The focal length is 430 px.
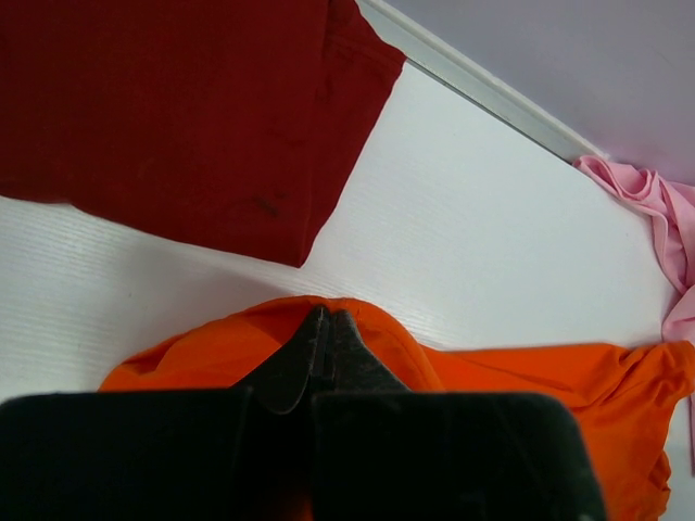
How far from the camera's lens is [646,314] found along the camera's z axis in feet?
1.625

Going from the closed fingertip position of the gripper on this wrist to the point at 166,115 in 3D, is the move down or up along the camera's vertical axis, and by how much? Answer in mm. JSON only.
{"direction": "up", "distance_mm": 106}

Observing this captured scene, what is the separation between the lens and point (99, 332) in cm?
25.9

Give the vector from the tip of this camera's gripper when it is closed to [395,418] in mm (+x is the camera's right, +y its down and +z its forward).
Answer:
(9, -4, -116)

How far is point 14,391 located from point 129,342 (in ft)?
0.209

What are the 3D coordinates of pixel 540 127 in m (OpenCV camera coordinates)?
(0.192, -0.141, 0.428)

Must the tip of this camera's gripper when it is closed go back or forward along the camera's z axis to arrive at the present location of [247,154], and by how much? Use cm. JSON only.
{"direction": "forward", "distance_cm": 12.6}

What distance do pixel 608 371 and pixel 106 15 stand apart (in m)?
0.536

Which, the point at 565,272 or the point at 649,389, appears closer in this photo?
the point at 565,272

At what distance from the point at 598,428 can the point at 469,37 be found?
41.7cm

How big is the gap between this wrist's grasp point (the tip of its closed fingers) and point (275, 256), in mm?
156

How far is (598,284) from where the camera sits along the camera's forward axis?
0.458 metres

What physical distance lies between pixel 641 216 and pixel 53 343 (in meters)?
0.576

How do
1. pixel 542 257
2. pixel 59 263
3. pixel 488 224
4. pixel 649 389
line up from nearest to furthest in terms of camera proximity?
1. pixel 59 263
2. pixel 488 224
3. pixel 542 257
4. pixel 649 389

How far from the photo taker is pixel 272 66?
0.274m

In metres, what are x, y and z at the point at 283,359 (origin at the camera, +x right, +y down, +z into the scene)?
(-0.015, 0.021, 0.095)

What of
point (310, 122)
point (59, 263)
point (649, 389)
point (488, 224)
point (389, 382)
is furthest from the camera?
point (649, 389)

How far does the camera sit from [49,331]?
24.8 cm

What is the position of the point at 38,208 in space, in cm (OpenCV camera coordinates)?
(-18.2, -3.4, 24.5)

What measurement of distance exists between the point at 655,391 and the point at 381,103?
1.468ft

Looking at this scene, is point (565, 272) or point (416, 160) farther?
point (565, 272)

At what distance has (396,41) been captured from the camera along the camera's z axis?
1.152 ft

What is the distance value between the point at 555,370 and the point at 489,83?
0.289 m

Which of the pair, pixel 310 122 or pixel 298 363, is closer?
pixel 298 363

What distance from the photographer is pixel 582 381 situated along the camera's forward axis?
17.31 inches

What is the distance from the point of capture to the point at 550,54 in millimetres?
351

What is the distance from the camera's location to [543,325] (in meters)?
0.422
